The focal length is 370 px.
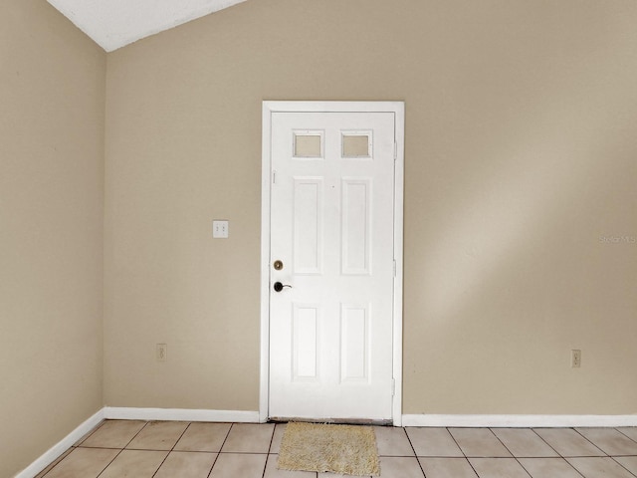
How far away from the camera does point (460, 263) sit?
2469 millimetres

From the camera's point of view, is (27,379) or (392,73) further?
(392,73)

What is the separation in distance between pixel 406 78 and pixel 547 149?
3.46 ft

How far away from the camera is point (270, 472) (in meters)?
1.97

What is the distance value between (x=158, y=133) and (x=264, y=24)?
3.34 feet

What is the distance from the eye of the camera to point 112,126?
249 cm

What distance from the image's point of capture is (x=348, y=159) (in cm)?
246

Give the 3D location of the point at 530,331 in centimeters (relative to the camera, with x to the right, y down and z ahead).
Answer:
(141, 61, 246)

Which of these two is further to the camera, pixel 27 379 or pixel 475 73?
pixel 475 73

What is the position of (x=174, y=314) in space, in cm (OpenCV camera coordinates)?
(-97, 51, 250)

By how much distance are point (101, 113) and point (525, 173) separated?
2.84 meters

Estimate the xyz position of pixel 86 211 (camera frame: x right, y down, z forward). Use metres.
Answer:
(-1.46, -0.17, 2.32)

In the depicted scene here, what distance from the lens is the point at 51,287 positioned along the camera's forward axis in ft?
6.67

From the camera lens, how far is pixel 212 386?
249 cm

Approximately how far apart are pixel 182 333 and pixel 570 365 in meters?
2.61

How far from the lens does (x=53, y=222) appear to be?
2.04 metres

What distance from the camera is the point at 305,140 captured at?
2492 millimetres

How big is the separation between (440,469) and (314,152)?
2015mm

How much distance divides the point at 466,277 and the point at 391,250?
0.53 metres

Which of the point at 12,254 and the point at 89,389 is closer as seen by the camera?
the point at 12,254

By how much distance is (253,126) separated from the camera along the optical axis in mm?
2482
